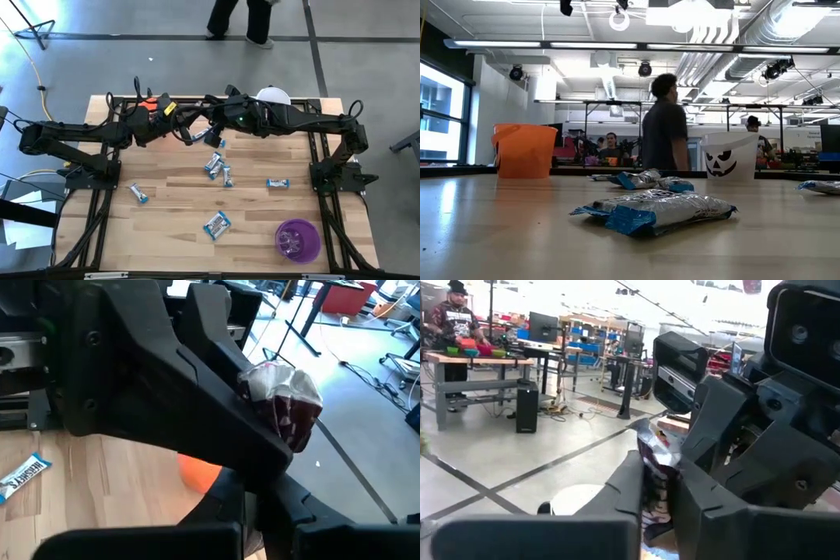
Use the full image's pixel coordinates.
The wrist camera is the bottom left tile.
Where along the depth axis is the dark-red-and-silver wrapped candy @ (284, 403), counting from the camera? around 9 cm
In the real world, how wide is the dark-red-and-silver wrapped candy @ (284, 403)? around 3 cm
